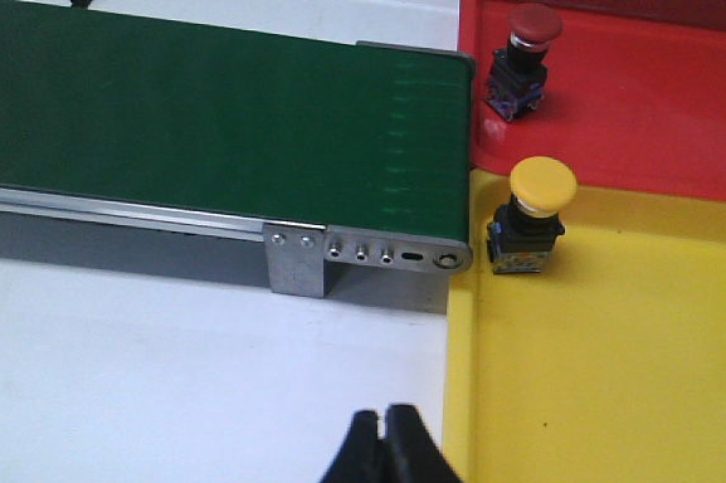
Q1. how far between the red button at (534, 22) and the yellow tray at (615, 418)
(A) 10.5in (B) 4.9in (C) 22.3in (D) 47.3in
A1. A

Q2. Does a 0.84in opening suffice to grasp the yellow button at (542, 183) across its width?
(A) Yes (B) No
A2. B

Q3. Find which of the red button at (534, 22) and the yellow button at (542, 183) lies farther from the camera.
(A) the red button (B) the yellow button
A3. A

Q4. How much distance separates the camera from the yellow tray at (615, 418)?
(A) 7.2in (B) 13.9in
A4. B

